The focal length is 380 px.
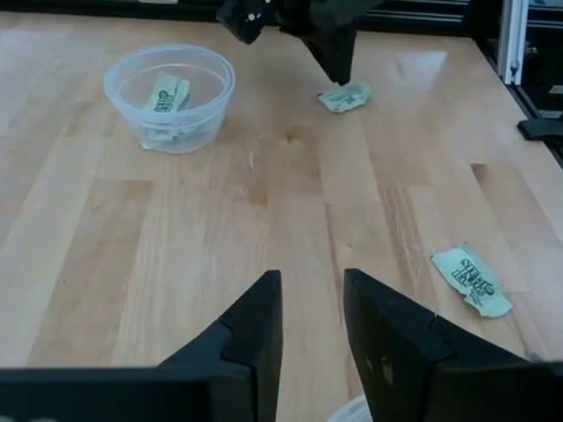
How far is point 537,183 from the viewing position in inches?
13.30

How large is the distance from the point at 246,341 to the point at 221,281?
0.195 m

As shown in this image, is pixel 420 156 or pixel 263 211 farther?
pixel 420 156

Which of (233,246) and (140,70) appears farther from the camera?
(140,70)

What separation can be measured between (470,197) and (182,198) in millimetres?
238

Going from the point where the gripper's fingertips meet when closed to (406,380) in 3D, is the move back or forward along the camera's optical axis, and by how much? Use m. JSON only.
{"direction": "back", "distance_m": 0.042}

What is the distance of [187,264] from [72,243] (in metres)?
0.084

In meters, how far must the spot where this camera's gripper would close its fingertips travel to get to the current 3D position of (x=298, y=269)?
0.157

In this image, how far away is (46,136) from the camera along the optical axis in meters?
0.330

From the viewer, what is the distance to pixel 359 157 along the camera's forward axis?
343 millimetres

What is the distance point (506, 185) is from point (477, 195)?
3.2 cm

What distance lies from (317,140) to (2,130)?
28.1cm

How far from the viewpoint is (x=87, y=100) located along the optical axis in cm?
36.5

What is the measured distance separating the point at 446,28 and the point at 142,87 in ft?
1.297

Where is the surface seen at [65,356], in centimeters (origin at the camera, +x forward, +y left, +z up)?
(21.6, 12.6, -8.5)

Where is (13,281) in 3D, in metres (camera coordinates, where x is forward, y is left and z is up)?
(0.243, 0.175, -0.046)

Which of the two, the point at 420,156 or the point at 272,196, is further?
the point at 420,156

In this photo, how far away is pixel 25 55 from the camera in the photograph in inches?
15.96

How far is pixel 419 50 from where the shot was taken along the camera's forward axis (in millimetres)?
472

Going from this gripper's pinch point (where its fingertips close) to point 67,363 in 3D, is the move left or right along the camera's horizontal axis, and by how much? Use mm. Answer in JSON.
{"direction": "left", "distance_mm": 132}

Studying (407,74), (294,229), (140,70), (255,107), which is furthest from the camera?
(407,74)

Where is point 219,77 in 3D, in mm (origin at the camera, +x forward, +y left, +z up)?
(329, 53, 115)

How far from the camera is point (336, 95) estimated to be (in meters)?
0.397

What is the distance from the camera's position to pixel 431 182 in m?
0.330

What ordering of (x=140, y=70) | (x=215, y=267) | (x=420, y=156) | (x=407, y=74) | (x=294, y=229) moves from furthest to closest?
1. (x=407, y=74)
2. (x=420, y=156)
3. (x=140, y=70)
4. (x=294, y=229)
5. (x=215, y=267)

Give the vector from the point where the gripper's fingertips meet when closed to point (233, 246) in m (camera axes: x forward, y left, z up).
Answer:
(0.163, 0.042, -0.006)

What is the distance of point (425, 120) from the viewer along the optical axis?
0.384 m
